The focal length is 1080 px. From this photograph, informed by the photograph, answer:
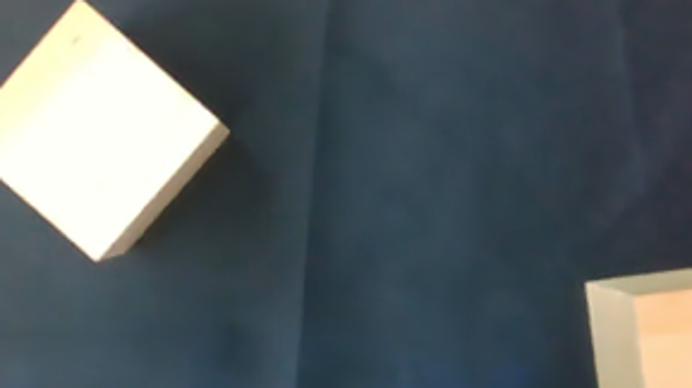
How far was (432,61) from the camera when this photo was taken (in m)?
0.403

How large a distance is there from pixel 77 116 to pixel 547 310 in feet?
0.608

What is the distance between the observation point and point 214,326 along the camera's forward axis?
0.399 meters

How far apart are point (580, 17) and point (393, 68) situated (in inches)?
2.75

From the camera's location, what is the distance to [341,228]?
0.401m

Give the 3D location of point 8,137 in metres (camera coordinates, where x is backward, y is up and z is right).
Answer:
(-0.338, 0.018, -0.107)

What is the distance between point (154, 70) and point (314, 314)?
11.5 centimetres

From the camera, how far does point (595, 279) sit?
0.406 m

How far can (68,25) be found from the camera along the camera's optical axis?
0.339 m

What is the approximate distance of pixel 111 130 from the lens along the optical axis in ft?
1.114

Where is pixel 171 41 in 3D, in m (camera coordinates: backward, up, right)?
(-0.398, 0.056, -0.065)

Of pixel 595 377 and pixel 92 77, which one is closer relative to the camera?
pixel 92 77

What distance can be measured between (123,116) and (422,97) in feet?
0.385

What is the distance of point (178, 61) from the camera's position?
0.398 m

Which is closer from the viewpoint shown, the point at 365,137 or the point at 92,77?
the point at 92,77

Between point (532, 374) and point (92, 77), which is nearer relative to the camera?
point (92, 77)

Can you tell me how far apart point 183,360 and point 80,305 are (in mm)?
44

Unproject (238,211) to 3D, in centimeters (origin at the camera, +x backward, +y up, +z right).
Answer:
(-40.0, -0.7, -4.0)

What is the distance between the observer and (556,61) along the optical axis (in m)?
0.405

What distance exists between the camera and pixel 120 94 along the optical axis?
13.38 inches

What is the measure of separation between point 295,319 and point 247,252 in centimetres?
3.1
